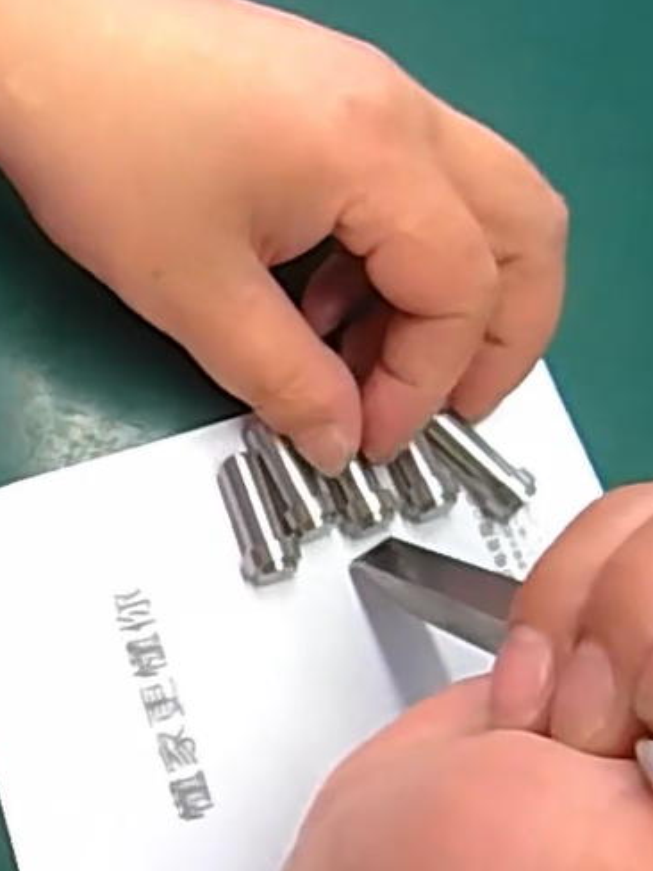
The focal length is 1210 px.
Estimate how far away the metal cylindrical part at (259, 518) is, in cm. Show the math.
Edges: (241, 449), (277, 582)
Real size ≈ 2.9 cm
Size in pixels = √((277 - 241)² + (582 - 449)²) = 138 px
Depth = focal length × real size / size in pixels = 1210 × 2.9 / 138 = 25.4 cm
